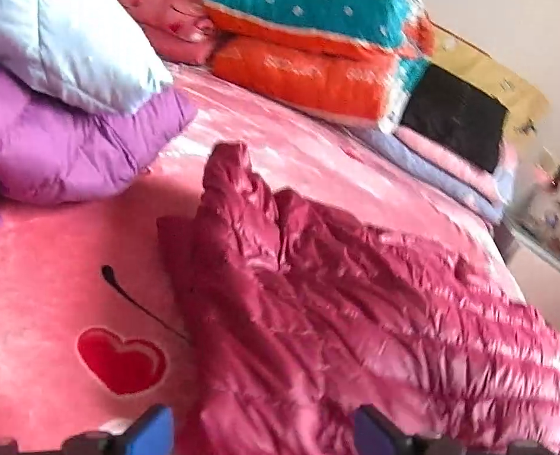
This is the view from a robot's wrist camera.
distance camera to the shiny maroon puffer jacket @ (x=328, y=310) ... 10 inches
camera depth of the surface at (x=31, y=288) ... 9 inches
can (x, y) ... no can visible
